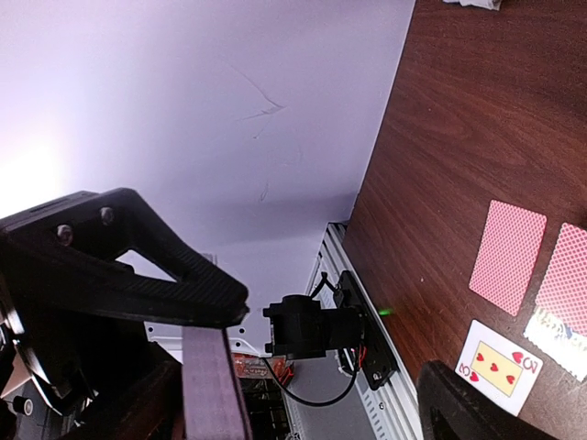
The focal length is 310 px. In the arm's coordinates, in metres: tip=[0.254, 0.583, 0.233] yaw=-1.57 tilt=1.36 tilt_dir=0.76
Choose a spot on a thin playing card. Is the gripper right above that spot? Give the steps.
Thin playing card: at (515, 229)
Going straight down, the gripper lands at: (582, 321)
Gap right in the image ~ -0.048 m
Gap up in the image ~ 0.087 m
Image right, in the arm's axes = (cos(yaw), sin(yaw)) = (cos(-1.57), sin(-1.57)) = (0.001, -1.000)
Image up, in the arm's axes = (-sin(yaw), cos(yaw)) = (1.000, 0.001)
Move = gap right * image right + gap up * image up = -0.048 * (0.001, -1.000) + 0.087 * (1.000, 0.001) = (0.087, 0.048) m
Target = tip + move = (0.254, 0.583) + (0.087, 0.048) = (0.341, 0.631) m
Distance to move = sqrt(0.087**2 + 0.048**2) = 0.099 m
Lined up (within 0.02 m)? 0.099 >= 0.02, so no
